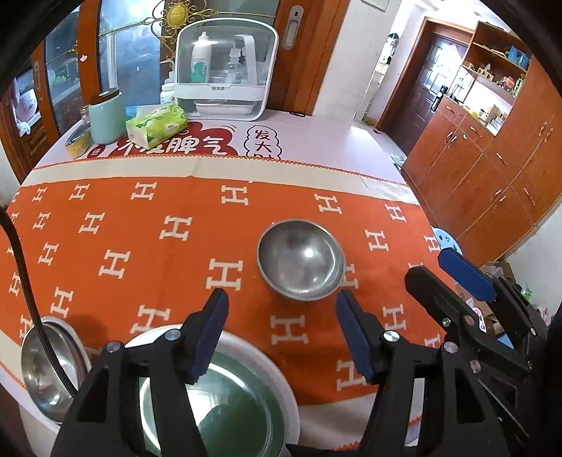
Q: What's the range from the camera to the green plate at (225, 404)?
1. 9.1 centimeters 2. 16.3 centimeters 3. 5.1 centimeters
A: 2
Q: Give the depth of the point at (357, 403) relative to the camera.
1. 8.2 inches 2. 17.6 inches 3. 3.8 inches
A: 1
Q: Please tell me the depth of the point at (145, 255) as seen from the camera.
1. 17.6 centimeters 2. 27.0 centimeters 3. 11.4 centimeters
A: 2
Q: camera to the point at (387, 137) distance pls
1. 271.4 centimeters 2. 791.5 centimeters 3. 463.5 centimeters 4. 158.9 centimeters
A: 1
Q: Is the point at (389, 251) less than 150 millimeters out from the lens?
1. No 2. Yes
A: 1
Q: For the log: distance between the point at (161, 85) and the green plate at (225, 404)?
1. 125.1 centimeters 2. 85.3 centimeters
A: 2
